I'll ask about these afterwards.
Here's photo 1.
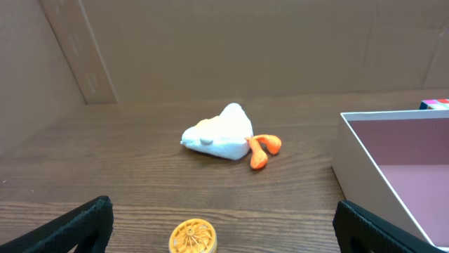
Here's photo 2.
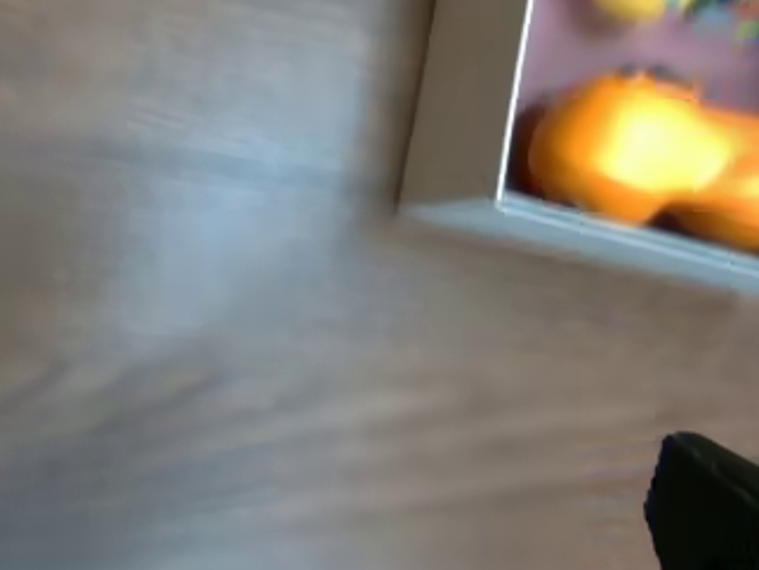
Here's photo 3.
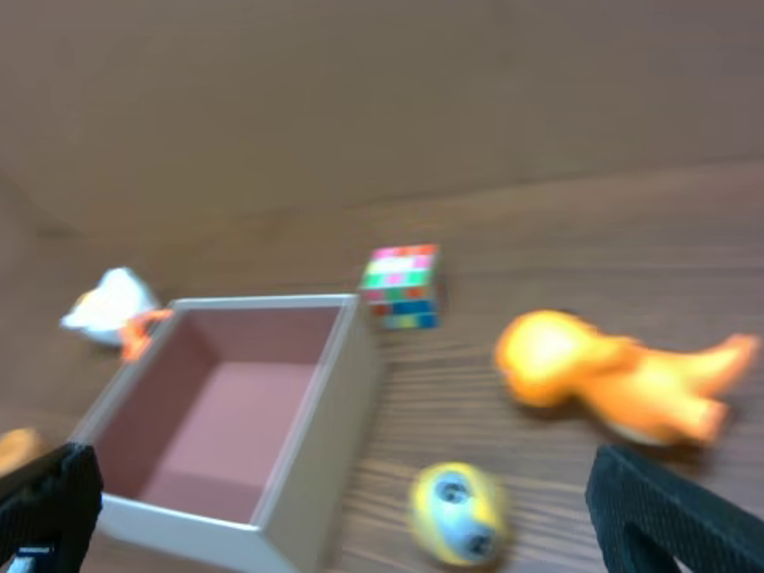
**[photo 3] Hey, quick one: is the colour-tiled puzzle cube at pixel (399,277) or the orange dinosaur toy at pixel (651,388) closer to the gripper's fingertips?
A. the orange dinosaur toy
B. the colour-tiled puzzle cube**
A

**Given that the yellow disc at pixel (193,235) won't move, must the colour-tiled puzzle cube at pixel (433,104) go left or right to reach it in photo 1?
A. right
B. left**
B

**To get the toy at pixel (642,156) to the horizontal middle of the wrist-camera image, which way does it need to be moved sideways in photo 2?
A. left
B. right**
A

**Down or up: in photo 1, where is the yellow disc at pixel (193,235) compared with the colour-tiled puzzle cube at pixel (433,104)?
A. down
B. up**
A

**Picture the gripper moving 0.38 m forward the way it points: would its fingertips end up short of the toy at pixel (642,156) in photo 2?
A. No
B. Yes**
A

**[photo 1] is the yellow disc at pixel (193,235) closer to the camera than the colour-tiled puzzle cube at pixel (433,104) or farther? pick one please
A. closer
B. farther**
A

